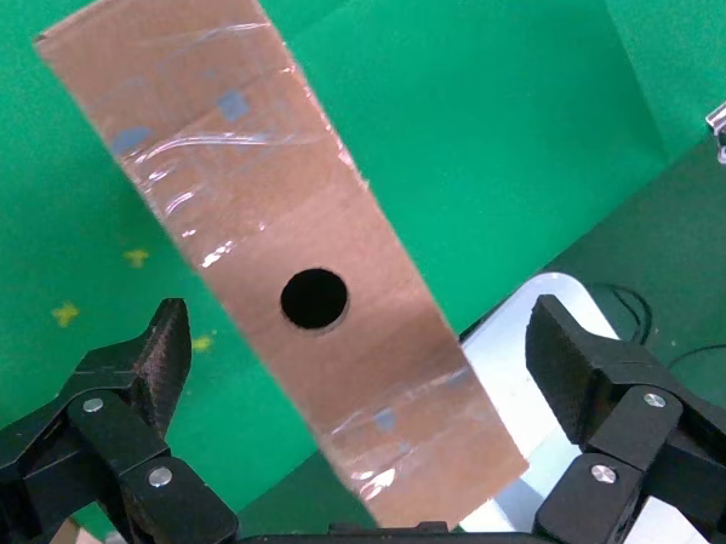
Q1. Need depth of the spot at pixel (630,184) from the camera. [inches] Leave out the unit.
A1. 19.5

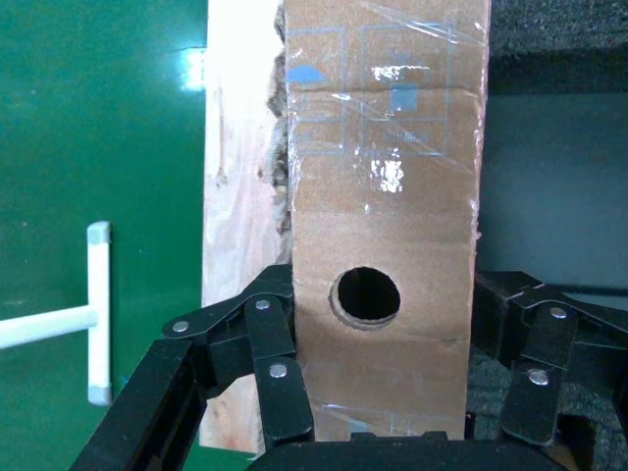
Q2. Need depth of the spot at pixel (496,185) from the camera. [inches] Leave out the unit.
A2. 13.4

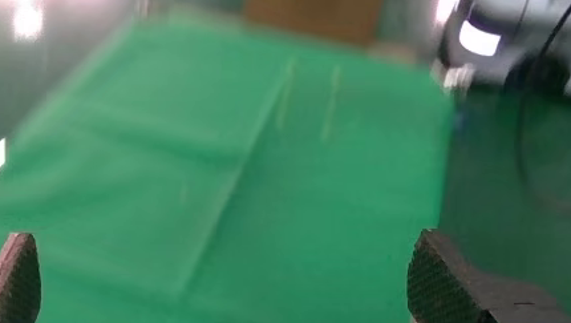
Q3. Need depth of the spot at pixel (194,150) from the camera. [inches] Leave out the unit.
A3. 32.0

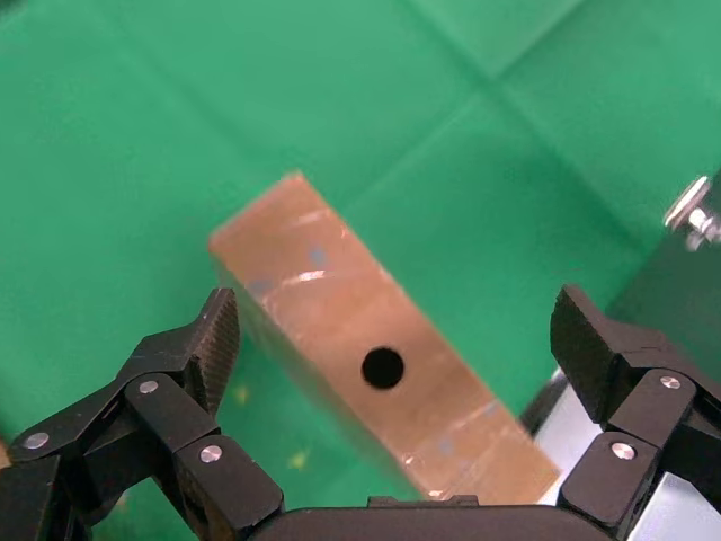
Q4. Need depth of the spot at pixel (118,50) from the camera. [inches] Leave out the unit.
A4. 16.5

